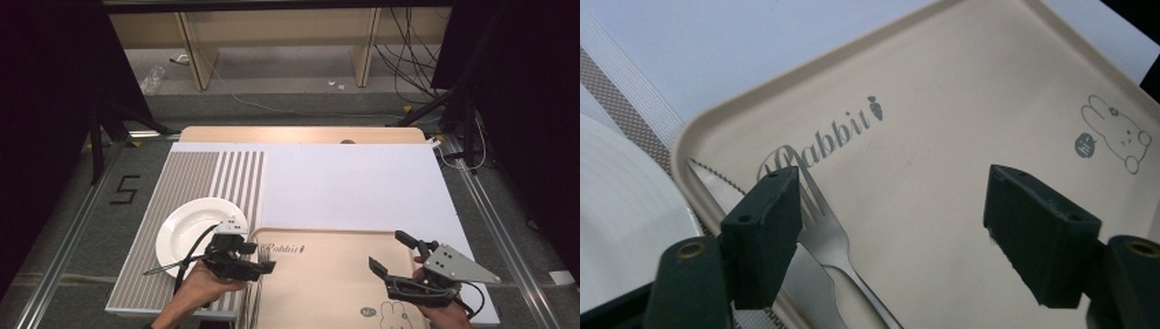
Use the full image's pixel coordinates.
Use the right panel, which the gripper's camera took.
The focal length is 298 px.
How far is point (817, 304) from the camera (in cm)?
14.5
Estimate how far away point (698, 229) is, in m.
0.117
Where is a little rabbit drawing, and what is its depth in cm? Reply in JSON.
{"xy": [1120, 133], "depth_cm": 28.2}
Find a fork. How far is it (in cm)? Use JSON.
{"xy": [829, 236], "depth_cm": 16.3}
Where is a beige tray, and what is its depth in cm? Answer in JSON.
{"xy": [963, 103], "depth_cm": 23.6}
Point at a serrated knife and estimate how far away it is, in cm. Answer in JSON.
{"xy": [720, 185], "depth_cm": 15.6}
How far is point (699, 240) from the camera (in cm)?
6.8
